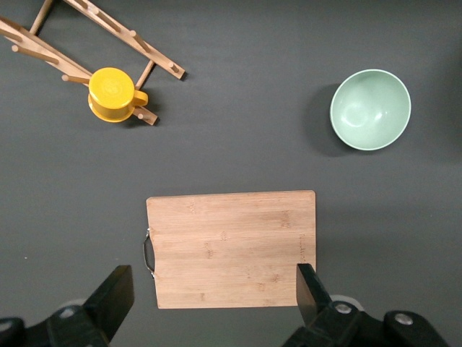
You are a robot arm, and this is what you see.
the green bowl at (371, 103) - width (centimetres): 13.3
